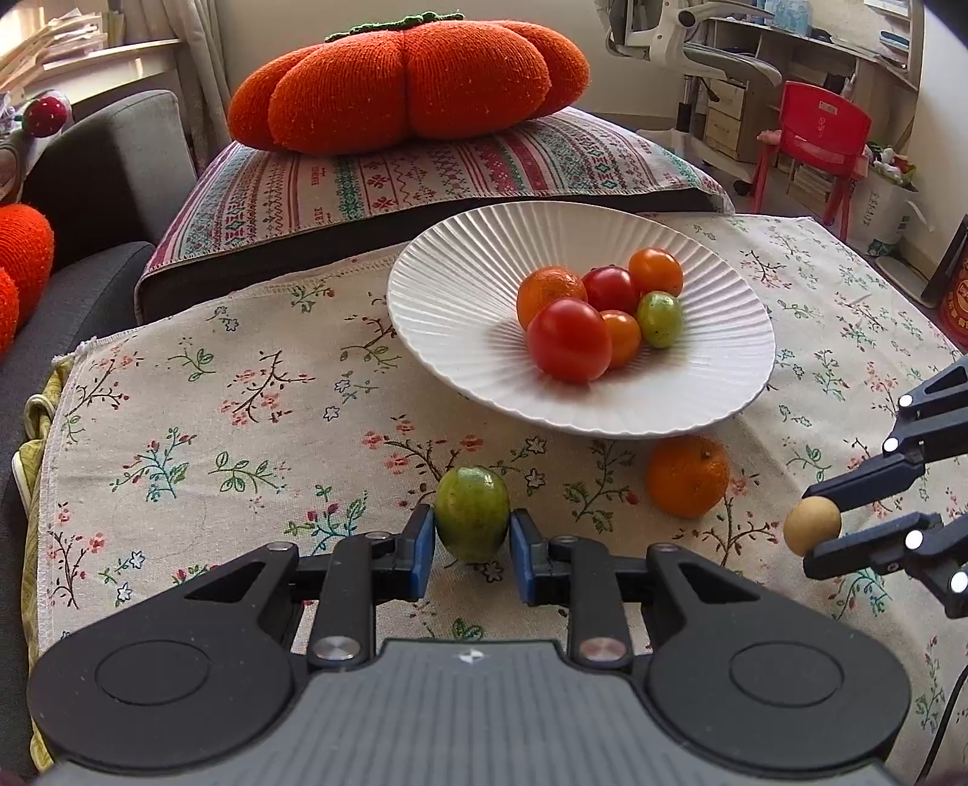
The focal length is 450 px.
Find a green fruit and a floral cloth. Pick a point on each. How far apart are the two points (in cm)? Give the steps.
Green fruit: pixel (472, 513), depth: about 14.5 cm
Floral cloth: pixel (200, 424), depth: about 21.9 cm
Offset in the image plane: about 15.4 cm
Depth offset = 21.9 - 14.5 = 7.4 cm
Distance = sqrt(offset in the image plane^2 + depth offset^2) = sqrt(15.4^2 + 7.4^2) = 17.1 cm
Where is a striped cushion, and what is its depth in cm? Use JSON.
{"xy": [424, 170], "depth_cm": 33.0}
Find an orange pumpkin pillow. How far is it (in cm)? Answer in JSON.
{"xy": [412, 79], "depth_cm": 27.3}
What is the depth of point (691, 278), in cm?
25.8
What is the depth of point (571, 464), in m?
0.20
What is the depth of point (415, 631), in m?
0.15
